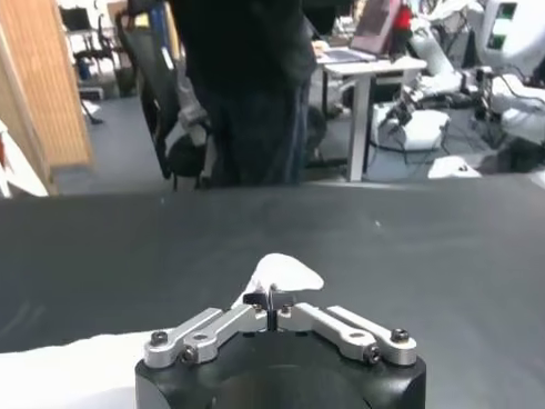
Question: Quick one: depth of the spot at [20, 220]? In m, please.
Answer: 0.5

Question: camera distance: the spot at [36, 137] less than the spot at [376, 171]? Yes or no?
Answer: yes

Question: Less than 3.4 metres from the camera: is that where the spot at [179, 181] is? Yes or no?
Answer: yes

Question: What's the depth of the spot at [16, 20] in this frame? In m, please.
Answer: 1.9

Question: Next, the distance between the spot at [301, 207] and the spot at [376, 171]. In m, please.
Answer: 2.1

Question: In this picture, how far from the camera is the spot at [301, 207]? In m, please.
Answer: 0.5

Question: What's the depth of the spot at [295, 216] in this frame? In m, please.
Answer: 0.5

